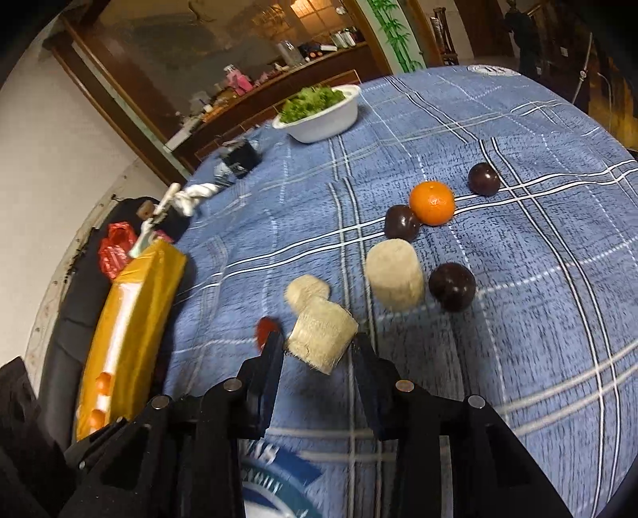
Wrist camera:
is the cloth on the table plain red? No, it's blue with white stripes.
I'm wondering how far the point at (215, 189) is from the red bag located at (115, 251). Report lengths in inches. 28.1 inches
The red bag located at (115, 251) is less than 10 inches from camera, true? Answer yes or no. No
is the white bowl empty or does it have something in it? filled with leafy greens
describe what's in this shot A black two-fingered gripper is over a table with a blue striped cloth, near pale cylindrical chunks, dark round fruits, a small orange one and a white bowl of greens, with a yellow package off to the left.
